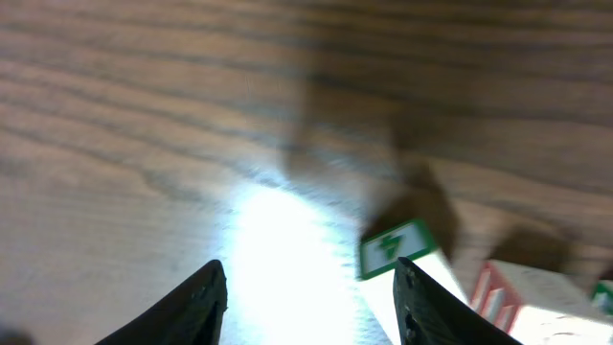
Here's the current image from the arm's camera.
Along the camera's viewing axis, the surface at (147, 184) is 14 cm out.
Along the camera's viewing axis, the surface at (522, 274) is 12 cm out.
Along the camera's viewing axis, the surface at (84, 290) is 17 cm out.
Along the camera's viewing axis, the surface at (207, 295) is 8 cm out.
